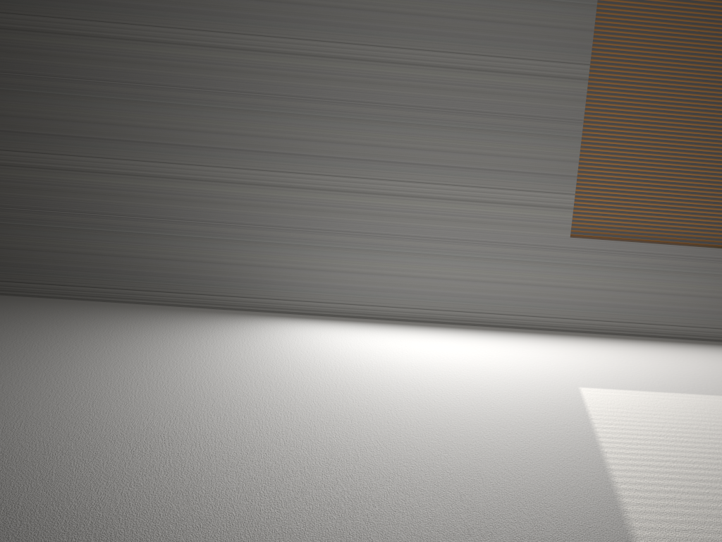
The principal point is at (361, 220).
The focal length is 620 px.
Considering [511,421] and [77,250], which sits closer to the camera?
[511,421]

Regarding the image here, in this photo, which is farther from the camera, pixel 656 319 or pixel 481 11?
pixel 656 319

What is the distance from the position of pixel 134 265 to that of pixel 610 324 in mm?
3301

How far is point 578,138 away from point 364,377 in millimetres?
2252

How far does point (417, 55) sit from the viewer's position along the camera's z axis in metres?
4.11

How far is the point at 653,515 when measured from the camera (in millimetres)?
2092

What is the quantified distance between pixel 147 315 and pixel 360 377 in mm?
1584

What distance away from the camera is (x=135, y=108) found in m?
4.06

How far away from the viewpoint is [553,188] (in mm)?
4250

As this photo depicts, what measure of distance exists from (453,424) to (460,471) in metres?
0.41

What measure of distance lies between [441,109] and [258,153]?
49.3 inches

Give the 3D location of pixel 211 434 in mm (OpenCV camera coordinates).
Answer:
(-582, 828, 2422)

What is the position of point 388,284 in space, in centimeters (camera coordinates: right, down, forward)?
(19, 44, 427)

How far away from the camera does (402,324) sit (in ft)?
13.9

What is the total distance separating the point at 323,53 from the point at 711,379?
3.06m

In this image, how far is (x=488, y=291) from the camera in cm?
431

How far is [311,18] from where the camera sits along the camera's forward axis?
4.05m

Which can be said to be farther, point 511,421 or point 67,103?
point 67,103

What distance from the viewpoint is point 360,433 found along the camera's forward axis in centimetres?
253

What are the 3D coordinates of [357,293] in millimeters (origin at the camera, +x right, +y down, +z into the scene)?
(-27, 494, 4268)

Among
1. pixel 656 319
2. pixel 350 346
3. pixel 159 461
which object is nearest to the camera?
pixel 159 461

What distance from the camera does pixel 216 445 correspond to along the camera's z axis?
234cm

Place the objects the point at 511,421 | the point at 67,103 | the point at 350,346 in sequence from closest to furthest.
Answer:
1. the point at 511,421
2. the point at 350,346
3. the point at 67,103
